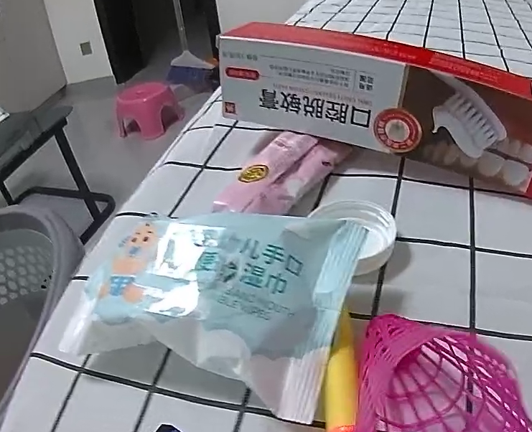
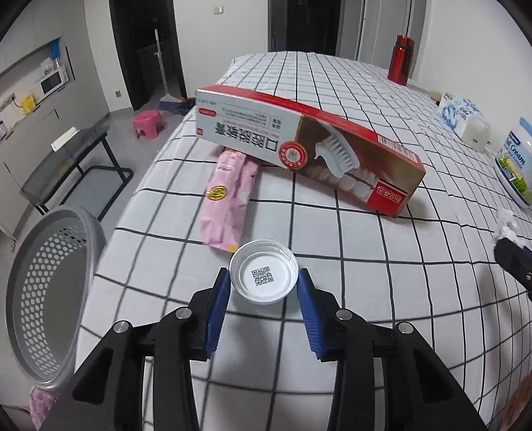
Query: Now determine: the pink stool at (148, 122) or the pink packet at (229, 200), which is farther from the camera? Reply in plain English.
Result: That's the pink stool.
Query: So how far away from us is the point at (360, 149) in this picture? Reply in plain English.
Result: It's about 5.6 inches away.
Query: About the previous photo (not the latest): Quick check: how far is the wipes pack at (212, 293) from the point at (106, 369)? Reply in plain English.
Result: Around 2.7 inches, point to point.
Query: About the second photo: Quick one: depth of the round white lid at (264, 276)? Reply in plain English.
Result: About 5.0 inches.
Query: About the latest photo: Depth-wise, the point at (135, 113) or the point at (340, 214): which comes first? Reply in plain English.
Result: The point at (340, 214) is closest.
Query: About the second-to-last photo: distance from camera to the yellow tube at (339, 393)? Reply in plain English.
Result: Estimated at 5.1 inches.
